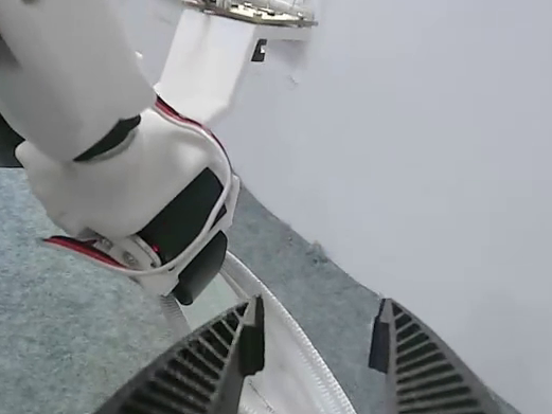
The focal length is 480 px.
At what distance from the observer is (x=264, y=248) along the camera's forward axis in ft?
1.960

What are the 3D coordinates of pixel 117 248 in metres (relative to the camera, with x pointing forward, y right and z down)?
(0.209, -0.068, 0.018)

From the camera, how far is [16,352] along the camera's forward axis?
1.238 ft

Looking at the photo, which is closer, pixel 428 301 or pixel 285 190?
pixel 428 301

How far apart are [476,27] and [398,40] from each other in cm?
9.1

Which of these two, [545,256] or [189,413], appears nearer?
[189,413]

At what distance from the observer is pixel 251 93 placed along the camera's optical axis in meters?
0.734

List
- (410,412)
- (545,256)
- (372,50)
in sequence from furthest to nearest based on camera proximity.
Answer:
1. (372,50)
2. (545,256)
3. (410,412)

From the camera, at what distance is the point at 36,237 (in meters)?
0.500

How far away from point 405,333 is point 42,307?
0.393m

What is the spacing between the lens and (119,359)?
0.392m

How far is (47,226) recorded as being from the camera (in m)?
0.520

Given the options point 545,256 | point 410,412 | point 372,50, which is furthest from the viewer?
point 372,50

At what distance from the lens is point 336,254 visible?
2.103ft

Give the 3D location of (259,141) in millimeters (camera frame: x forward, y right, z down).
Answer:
(734, -26, -100)

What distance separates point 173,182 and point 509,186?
387 mm

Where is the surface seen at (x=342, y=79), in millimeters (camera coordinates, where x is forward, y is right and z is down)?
(608, 85, -162)

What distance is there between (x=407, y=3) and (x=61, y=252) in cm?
45.4

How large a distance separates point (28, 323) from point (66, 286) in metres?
0.054

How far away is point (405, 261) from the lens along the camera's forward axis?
1.869ft

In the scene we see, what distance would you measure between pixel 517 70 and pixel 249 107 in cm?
39.6

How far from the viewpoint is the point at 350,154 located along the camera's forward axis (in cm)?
61.1
